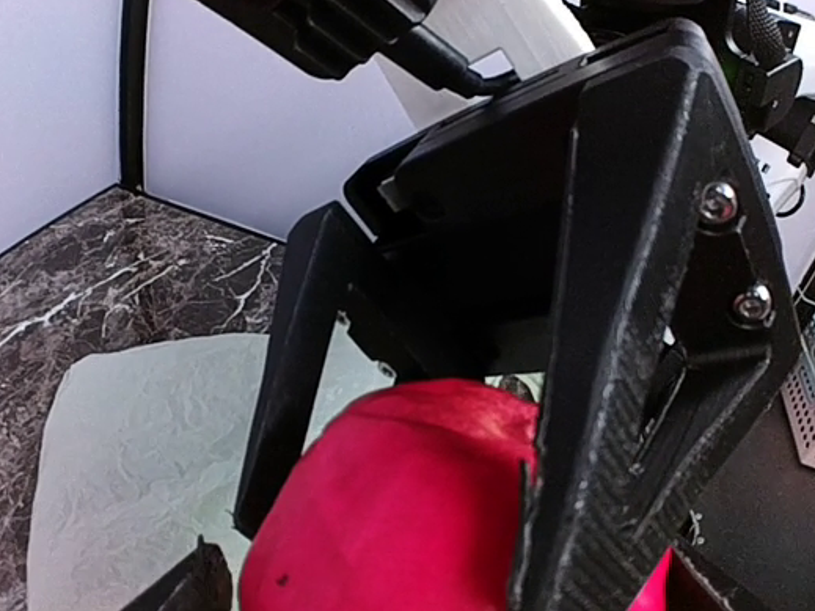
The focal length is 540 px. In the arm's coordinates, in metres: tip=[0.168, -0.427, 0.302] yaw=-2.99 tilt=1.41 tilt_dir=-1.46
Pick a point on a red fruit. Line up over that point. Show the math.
Red fruit: pixel (377, 563)
Where the gripper would land: (442, 575)
Offset right in the image ~ -0.017 m
Offset up in the image ~ -0.016 m (measured parallel to the ground, though from here the point appears above the landing spot)
Image right, in the arm's axes = (cos(yaw), sin(yaw)) = (cos(-2.99), sin(-2.99)) = (-0.989, -0.151)
Image up, in the arm's axes = (-sin(yaw), cos(yaw)) = (0.151, -0.989)
Move = offset right * image right + offset up * image up = -0.017 * (-0.989, -0.151) + (-0.016) * (0.151, -0.989) = (0.014, 0.018) m
Goal = tip + move = (0.168, -0.427) + (0.014, 0.018) = (0.182, -0.409) m
Distance to move = sqrt(0.014**2 + 0.018**2) = 0.023 m
Lined up to begin with (within 0.02 m)? 0.023 >= 0.02, so no
